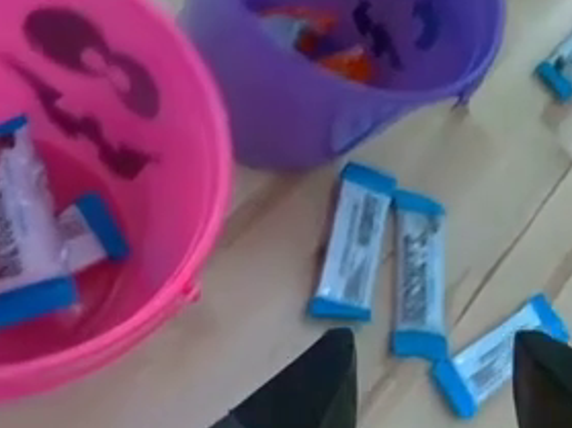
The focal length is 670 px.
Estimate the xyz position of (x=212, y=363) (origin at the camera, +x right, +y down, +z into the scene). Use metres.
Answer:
(-0.034, 0.071, 0.317)

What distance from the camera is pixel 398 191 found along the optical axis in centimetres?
38.2

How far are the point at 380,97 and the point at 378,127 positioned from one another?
5.9 cm

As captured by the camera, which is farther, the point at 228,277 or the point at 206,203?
the point at 228,277

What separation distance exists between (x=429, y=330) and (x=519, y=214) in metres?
0.11

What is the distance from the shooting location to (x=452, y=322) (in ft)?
1.21

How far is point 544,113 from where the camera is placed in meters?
0.45

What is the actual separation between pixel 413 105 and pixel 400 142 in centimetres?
13.9

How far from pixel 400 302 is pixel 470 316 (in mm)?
50

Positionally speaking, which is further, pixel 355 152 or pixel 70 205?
pixel 355 152

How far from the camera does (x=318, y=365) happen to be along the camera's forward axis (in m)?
0.09

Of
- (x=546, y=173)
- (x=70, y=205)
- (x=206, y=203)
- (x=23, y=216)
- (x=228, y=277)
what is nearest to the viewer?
(x=206, y=203)

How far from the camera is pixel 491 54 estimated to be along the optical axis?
287 mm

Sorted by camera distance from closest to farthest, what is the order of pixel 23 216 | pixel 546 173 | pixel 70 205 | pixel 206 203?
pixel 206 203
pixel 23 216
pixel 70 205
pixel 546 173

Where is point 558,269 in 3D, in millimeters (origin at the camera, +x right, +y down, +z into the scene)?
(177, 36, 411)

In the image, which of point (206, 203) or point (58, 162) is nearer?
point (206, 203)

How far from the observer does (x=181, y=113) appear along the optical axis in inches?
9.95

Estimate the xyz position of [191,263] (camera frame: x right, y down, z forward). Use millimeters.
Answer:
(-28, 15, 210)

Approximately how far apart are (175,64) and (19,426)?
6.35 inches

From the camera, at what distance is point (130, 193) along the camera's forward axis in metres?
0.31

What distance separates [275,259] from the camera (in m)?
0.35

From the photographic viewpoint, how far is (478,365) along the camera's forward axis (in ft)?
1.17

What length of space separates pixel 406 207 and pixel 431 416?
0.385 feet
